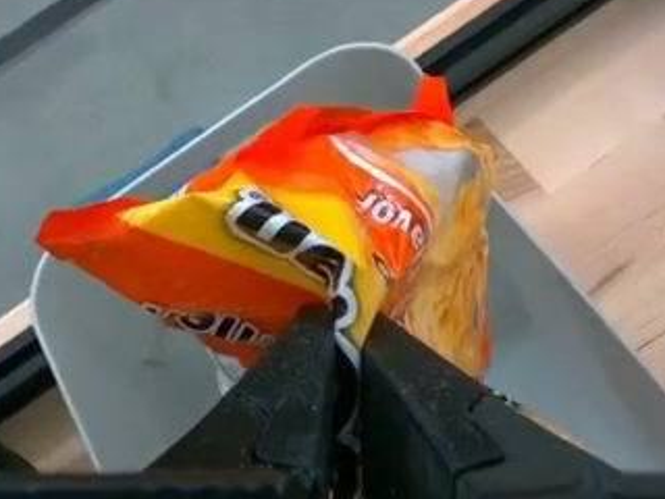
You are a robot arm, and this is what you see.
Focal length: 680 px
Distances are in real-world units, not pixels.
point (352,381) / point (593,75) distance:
225 millimetres.
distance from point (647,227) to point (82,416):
203 millimetres.
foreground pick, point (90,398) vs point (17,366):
Point (90,398).
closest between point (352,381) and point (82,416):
Point (352,381).
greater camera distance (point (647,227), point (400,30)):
Point (400,30).
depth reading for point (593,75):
275 millimetres.
